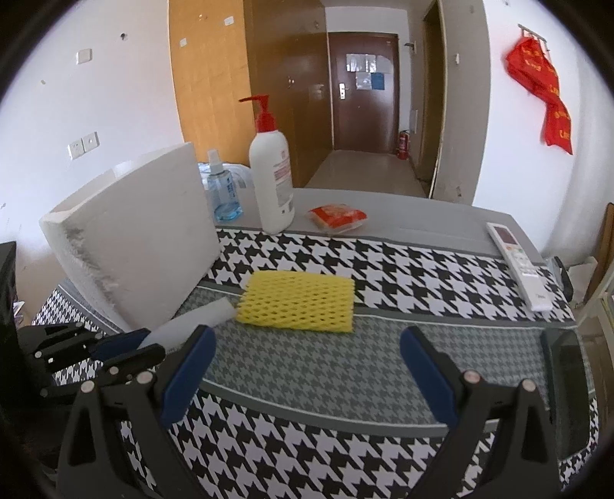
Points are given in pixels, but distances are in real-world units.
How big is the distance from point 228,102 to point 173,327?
1.427 metres

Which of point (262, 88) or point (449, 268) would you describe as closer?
point (449, 268)

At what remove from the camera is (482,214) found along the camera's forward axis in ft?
1.194

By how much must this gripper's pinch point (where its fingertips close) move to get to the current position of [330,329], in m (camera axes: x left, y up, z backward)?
(-0.020, -0.026, -0.078)

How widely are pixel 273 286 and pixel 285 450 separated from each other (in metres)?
0.159

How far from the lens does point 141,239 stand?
178mm

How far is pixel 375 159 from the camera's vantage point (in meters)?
3.021

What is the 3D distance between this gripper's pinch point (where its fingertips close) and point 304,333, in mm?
89

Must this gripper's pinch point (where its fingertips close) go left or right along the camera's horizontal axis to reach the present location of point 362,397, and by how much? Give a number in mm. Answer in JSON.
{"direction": "right", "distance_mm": 42}

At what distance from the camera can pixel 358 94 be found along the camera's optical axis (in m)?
2.795

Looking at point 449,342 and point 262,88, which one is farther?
point 262,88

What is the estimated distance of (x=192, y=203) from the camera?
23.9 centimetres

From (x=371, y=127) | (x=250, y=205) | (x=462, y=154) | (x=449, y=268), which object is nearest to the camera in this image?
(x=449, y=268)

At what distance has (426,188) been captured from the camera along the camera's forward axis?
218.7 cm

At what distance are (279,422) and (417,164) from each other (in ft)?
9.547

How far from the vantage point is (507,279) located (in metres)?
0.234

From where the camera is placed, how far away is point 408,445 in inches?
4.83

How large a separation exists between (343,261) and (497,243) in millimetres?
253

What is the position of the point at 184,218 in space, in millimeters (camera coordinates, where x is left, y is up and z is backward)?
(136, 47, -231)

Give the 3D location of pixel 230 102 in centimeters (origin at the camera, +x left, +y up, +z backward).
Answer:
(45.5, 94.0, -110.9)

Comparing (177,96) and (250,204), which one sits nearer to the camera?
(250,204)

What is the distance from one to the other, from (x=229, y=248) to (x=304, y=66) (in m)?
2.334

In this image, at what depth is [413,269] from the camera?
0.876 ft

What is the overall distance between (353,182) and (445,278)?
2.343m

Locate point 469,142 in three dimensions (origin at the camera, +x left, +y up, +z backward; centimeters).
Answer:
(-93.3, 68.4, -98.2)

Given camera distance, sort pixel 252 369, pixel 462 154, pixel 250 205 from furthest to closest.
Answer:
pixel 462 154 > pixel 250 205 > pixel 252 369

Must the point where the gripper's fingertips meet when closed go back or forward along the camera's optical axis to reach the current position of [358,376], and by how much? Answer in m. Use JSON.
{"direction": "forward", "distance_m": 0.046}
